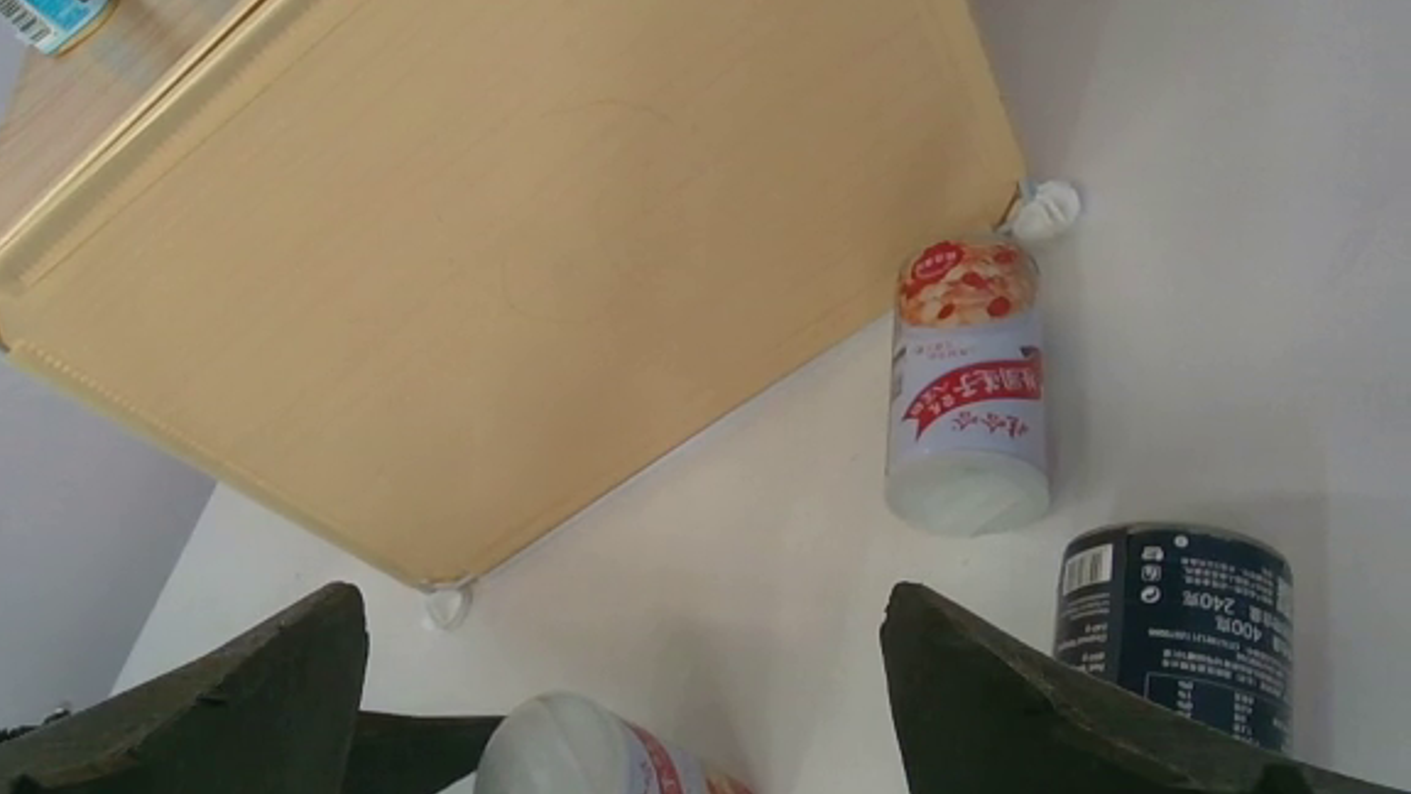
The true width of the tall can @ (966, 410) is 6.0 centimeters.
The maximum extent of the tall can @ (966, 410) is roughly 13.2 centimeters.
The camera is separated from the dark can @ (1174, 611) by 30.1 centimeters.
